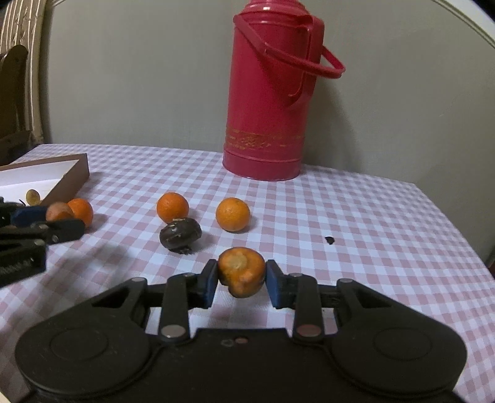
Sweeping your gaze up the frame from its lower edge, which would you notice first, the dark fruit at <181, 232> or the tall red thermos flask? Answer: The dark fruit.
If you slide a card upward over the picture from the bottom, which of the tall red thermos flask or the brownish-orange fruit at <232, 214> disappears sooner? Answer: The brownish-orange fruit.
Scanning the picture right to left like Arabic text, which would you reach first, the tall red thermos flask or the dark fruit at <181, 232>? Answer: The tall red thermos flask.
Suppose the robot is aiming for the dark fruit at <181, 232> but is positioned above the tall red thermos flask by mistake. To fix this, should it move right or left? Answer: Left.
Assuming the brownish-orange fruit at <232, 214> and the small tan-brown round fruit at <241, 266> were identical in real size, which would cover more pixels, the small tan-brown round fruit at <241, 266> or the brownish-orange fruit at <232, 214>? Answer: The small tan-brown round fruit.
